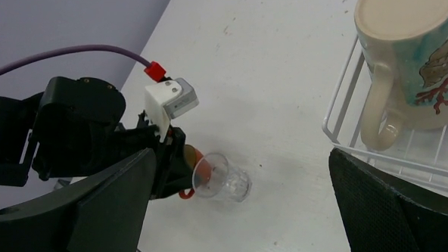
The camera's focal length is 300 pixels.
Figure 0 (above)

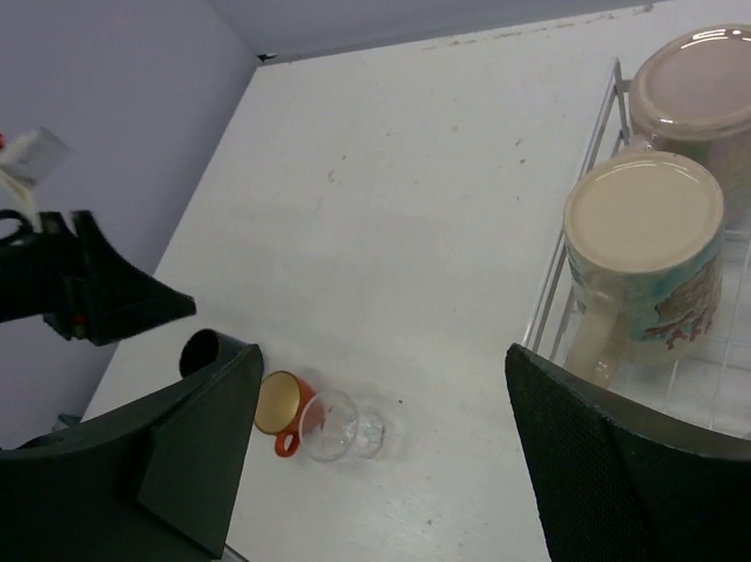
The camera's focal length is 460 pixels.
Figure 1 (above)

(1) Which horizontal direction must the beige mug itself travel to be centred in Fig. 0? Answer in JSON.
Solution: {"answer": "left"}
